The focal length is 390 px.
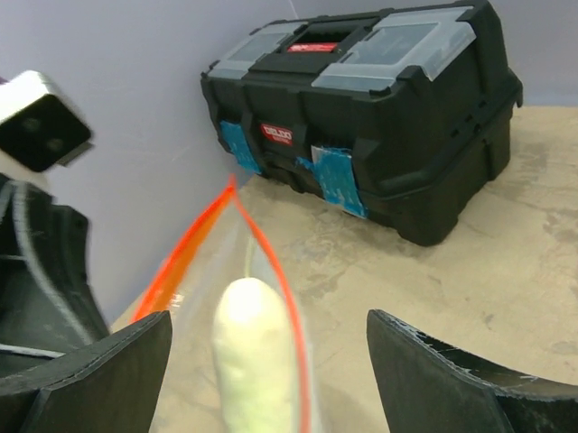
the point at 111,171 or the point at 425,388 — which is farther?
the point at 111,171

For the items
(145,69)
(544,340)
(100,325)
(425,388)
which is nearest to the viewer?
(425,388)

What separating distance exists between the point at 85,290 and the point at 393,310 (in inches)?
13.05

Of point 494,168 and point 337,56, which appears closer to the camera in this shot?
point 337,56

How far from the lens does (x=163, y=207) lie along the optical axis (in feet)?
2.153

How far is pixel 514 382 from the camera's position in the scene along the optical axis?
7.6cm

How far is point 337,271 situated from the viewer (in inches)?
19.86

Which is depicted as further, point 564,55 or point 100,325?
point 564,55

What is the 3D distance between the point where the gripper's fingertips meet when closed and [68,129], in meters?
0.158

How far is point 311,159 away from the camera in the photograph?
0.463 m

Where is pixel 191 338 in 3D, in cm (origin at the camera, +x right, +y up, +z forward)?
(-13.3, -16.7, 52.8)

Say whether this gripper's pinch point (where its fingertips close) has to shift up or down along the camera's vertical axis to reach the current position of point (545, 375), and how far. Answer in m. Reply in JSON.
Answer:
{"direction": "down", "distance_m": 0.096}

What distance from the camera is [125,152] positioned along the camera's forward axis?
0.594 meters

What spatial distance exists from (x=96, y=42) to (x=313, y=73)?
1.063 feet

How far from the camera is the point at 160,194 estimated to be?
649 mm

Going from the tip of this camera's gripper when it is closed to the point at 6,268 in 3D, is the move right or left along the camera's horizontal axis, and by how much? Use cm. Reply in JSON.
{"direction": "left", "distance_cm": 12.3}

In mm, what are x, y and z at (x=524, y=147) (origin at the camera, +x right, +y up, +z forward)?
(302, 89, 515)

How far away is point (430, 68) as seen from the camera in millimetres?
353

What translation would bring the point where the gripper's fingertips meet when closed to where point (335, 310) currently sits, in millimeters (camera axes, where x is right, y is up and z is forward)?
(63, -74, 319)

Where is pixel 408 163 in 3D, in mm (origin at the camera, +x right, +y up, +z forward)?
(114, 50, 379)

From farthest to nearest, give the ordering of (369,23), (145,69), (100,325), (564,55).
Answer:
(145,69) → (564,55) → (369,23) → (100,325)

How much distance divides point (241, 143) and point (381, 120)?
287 millimetres

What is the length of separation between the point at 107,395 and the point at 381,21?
48.2cm

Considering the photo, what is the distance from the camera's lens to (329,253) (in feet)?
1.746

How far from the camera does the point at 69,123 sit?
0.689 feet

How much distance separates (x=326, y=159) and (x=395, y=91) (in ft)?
0.374

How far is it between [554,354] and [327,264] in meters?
0.258
